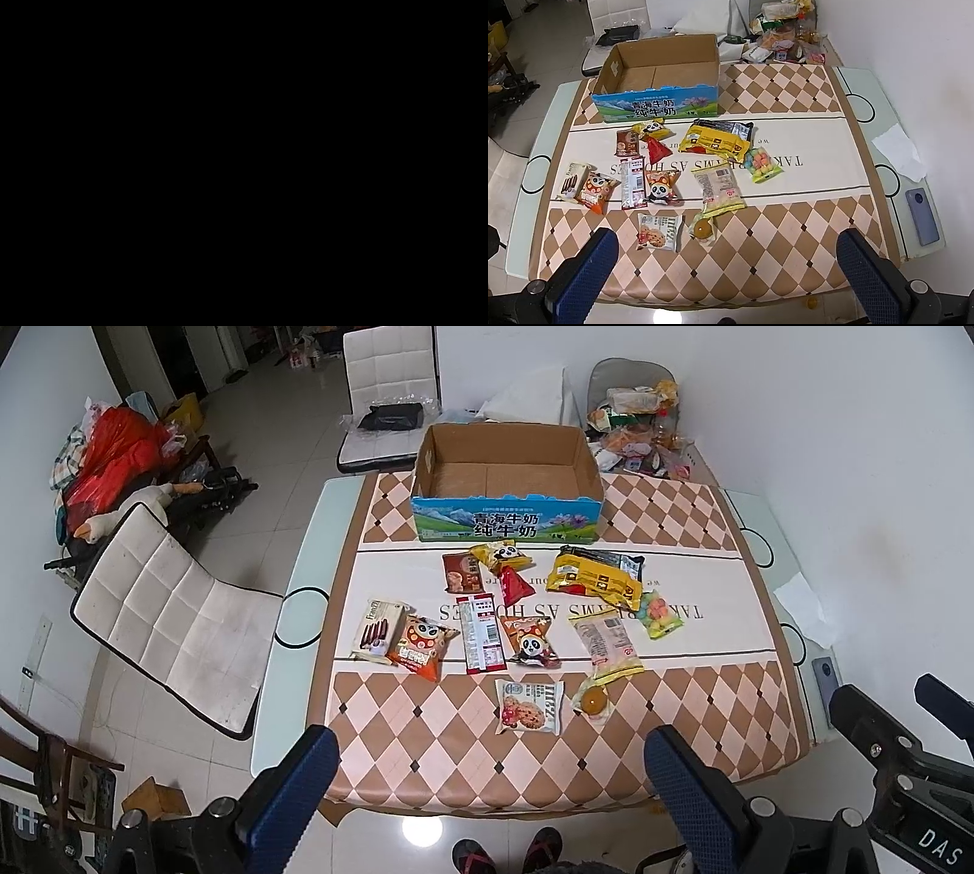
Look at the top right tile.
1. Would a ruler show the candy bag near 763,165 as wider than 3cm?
yes
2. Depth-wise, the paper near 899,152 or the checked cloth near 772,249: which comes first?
the checked cloth
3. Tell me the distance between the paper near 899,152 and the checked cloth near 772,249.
46.7cm
